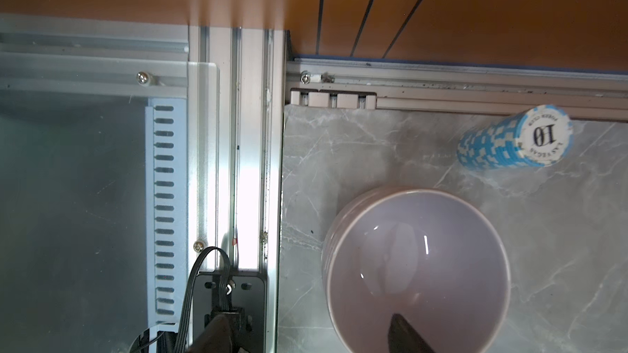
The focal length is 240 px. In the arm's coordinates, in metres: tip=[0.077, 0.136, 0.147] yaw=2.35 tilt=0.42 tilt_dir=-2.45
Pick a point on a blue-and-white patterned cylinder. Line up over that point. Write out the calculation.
Blue-and-white patterned cylinder: pixel (529, 139)
Where the gripper would land: (305, 242)
Gap right in the image ≈ 0.152 m
Gap up in the image ≈ 0.082 m
Image right, in the arm's axes = (cos(yaw), sin(yaw)) = (cos(2.35), sin(2.35)) = (-0.703, 0.711)
Image up, in the arm's axes = (-sin(yaw), cos(yaw)) = (-0.711, -0.703)
Move = gap right × image right + gap up × image up = 0.152 × (-0.703, 0.711) + 0.082 × (-0.711, -0.703) = (-0.165, 0.050) m
New position = tip + move = (0.077, 0.136) + (-0.165, 0.050) = (-0.088, 0.186) m
Length of the move = √((-0.165)² + 0.050²) = 0.172 m
Lined up to begin with (within 0.02 m)? 0.172 ≥ 0.02, so no
